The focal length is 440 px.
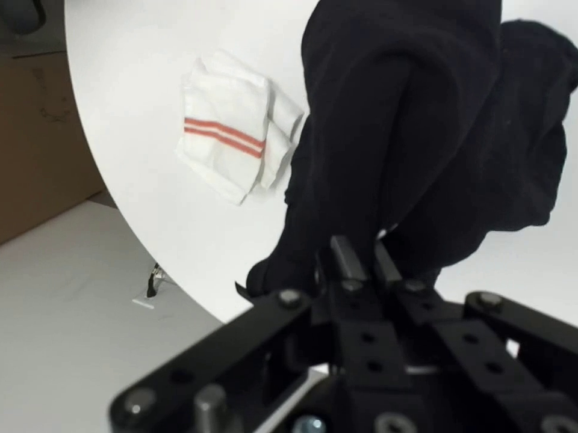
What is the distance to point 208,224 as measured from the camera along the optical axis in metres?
0.733

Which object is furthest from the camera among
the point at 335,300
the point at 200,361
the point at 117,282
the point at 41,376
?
the point at 117,282

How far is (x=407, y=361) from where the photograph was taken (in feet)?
0.360

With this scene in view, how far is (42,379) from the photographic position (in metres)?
0.964

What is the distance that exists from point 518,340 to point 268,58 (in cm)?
53.3

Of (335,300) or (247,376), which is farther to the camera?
(335,300)

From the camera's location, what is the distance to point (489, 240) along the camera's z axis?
1.889 ft

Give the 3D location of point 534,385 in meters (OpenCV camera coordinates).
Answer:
(0.047, 0.033, 0.087)

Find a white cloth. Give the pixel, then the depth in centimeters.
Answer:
[226, 108], 60.7 centimeters

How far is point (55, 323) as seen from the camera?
111.1 centimetres

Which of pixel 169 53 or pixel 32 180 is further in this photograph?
pixel 32 180

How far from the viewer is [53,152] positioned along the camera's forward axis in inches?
57.71

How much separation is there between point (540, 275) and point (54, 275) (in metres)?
1.230

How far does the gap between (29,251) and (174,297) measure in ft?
1.687

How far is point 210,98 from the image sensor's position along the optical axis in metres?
0.612

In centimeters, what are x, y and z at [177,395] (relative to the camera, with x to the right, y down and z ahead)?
(-2.2, 3.6, 8.7)

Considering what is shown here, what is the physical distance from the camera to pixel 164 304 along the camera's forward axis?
1223mm

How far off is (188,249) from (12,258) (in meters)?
0.862
